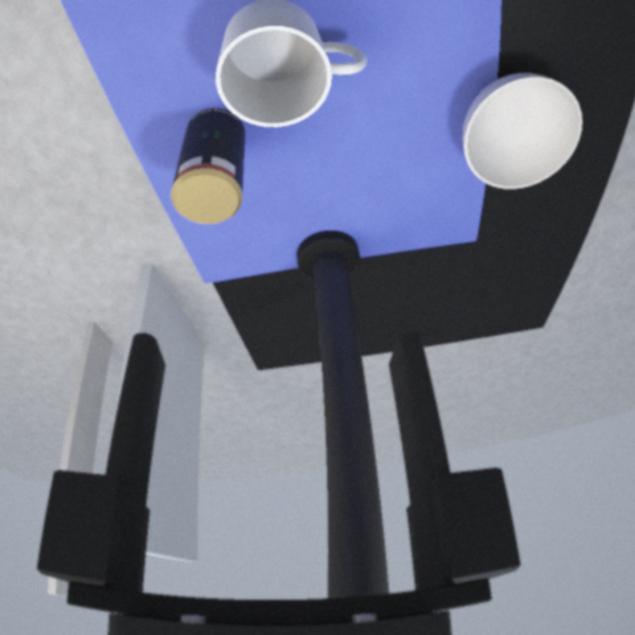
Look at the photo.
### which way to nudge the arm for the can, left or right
Left

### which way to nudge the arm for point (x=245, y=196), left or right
Left

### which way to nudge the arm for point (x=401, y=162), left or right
Right

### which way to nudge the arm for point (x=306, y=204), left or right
Right

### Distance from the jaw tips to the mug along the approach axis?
36.0 centimeters

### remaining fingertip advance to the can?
25.1 centimeters

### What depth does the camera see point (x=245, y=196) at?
53.0 centimeters

